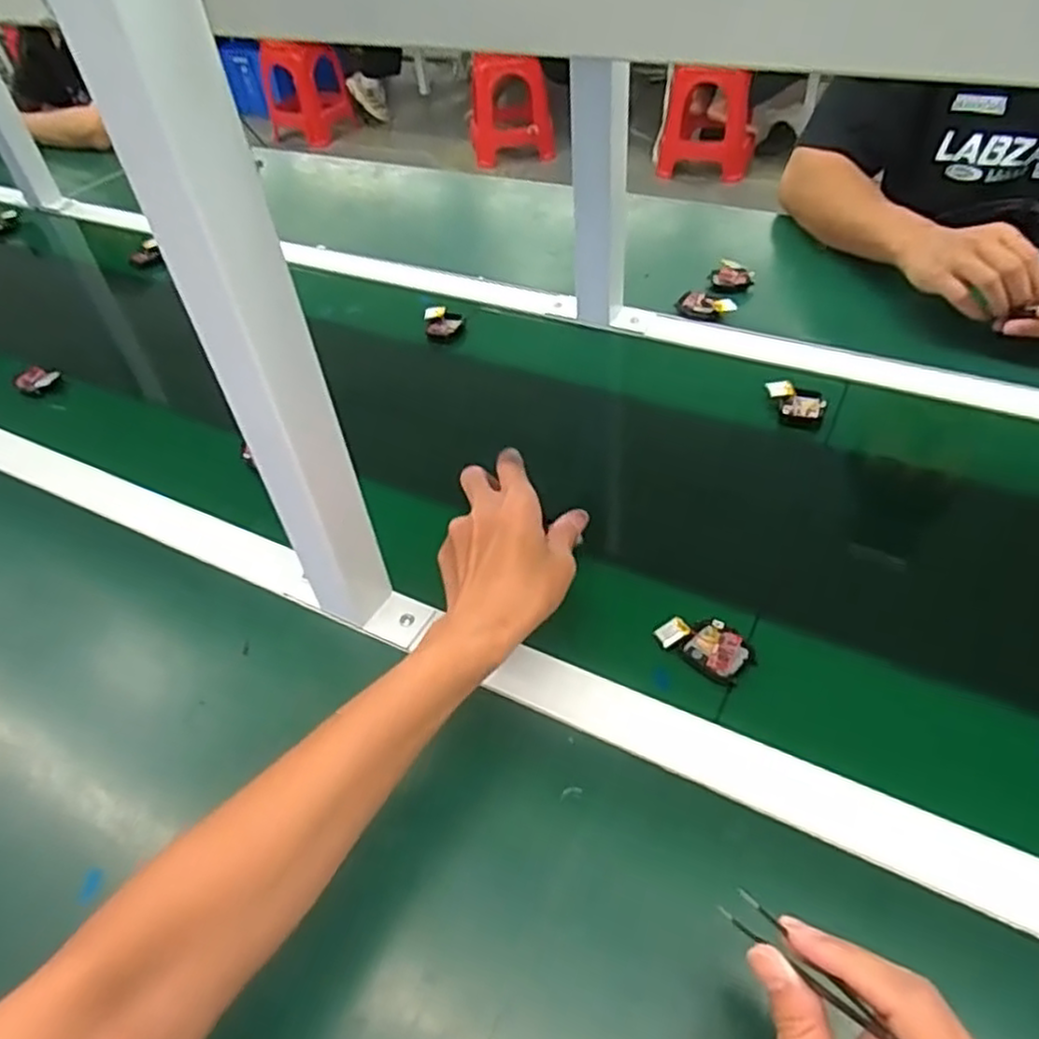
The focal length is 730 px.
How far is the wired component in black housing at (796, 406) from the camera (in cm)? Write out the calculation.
Endpoints: (764, 387), (826, 412)
Real size ≈ 6.1 cm
Size in pixels = √((826 - 764)² + (412 - 387)²) = 67 px
Depth = focal length × real size / size in pixels = 730 × 6.1 / 67 = 66.5 cm
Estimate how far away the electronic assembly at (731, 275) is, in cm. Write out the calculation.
Endpoints: (708, 277), (754, 277)
Real size ≈ 5.3 cm
Size in pixels = 754 - 708 = 46 px
Depth = focal length × real size / size in pixels = 730 × 5.3 / 46 = 84.1 cm
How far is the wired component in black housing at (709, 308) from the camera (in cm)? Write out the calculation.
Endpoints: (677, 300), (736, 311)
Real size ≈ 6.5 cm
Size in pixels = √((736 - 677)² + (311 - 300)²) = 60 px
Depth = focal length × real size / size in pixels = 730 × 6.5 / 60 = 79.1 cm
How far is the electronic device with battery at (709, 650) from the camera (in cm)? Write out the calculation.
Endpoints: (668, 620), (745, 669)
Real size ≈ 6.3 cm
Size in pixels = √((745 - 668)² + (669 - 620)²) = 91 px
Depth = focal length × real size / size in pixels = 730 × 6.3 / 91 = 50.5 cm
